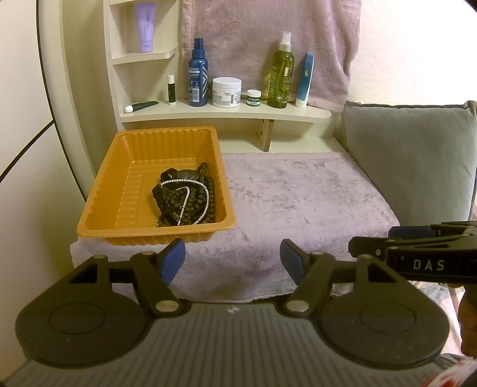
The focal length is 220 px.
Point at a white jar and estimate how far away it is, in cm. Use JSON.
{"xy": [227, 92], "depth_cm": 43.0}
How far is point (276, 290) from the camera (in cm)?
38.8
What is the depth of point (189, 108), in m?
0.45
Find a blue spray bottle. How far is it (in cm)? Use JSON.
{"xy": [198, 74], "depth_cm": 40.4}
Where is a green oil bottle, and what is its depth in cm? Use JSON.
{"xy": [281, 74], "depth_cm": 42.3}
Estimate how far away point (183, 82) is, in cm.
45.2
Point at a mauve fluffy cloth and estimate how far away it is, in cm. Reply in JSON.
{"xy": [292, 196], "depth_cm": 39.8}
